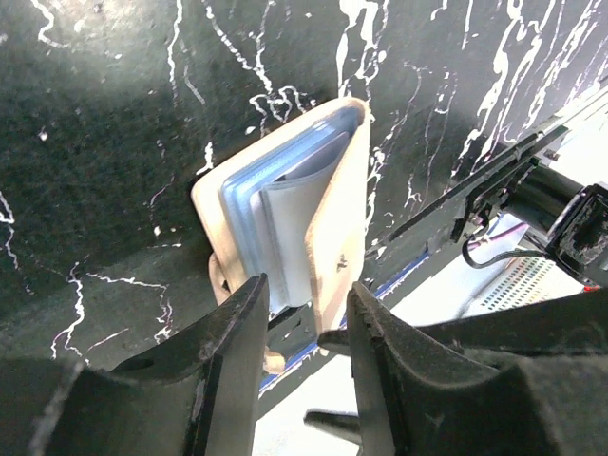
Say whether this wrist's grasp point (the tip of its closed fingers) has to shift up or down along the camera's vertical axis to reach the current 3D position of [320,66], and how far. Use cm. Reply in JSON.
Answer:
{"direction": "up", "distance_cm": 8.2}

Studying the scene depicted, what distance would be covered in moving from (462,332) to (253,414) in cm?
8.1

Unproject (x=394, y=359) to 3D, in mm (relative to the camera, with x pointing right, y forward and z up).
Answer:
(16, 72, -23)

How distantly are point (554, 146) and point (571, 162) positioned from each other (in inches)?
9.24

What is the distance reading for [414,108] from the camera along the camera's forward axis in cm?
22.5

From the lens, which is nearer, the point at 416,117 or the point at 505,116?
the point at 416,117

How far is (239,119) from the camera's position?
0.483ft

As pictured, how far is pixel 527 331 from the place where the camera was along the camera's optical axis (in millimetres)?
137

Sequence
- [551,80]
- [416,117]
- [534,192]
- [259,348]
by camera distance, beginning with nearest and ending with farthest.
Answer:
[259,348]
[416,117]
[551,80]
[534,192]

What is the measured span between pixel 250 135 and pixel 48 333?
3.97 inches

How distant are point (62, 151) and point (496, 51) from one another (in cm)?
24.8

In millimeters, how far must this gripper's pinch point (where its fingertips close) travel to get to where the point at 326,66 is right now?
84

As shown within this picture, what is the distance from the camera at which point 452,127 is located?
0.890ft

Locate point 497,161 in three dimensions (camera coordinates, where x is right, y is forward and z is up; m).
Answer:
(0.180, 0.378, 0.062)

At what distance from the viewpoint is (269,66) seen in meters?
0.14

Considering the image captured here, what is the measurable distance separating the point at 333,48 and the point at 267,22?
0.115ft

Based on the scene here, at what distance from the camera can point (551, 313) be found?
0.14 metres

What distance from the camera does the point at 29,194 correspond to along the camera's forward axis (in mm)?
113

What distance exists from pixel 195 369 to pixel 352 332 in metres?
0.07

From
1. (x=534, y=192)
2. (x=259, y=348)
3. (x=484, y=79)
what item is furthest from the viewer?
(x=534, y=192)

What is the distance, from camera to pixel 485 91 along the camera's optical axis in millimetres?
274

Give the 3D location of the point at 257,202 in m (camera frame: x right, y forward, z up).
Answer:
(-0.017, 0.158, 0.010)

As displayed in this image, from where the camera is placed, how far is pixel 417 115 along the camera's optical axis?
0.23 m

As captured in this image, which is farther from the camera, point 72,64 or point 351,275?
point 351,275

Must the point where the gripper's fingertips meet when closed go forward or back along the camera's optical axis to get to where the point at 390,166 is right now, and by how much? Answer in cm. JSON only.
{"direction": "forward", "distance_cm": 9.4}

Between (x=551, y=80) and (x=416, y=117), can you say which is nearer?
(x=416, y=117)

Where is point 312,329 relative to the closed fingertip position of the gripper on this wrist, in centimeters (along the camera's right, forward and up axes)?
(0.6, 16.3, -5.8)
